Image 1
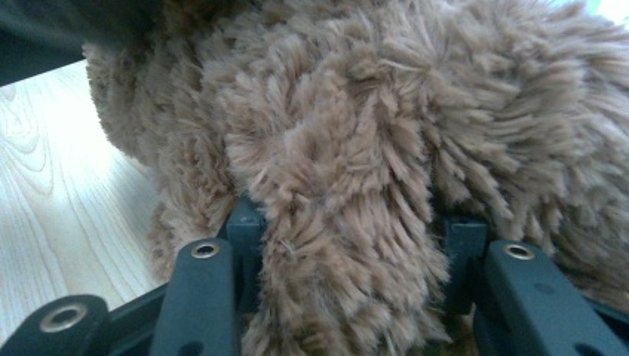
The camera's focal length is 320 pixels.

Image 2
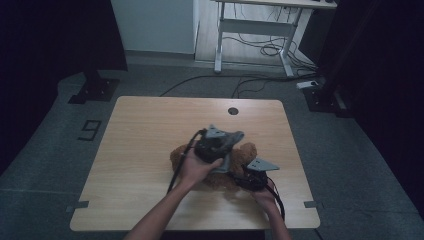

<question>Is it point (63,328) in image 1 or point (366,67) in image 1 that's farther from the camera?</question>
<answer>point (366,67) in image 1</answer>
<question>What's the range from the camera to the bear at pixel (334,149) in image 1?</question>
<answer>approximately 7.5 cm</answer>
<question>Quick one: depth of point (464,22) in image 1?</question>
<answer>approximately 7.4 cm</answer>
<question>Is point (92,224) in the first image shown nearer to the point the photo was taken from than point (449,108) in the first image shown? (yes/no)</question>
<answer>no</answer>
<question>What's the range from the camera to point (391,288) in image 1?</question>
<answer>approximately 7.0 cm</answer>
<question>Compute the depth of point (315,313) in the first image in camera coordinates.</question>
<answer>approximately 7.1 cm</answer>
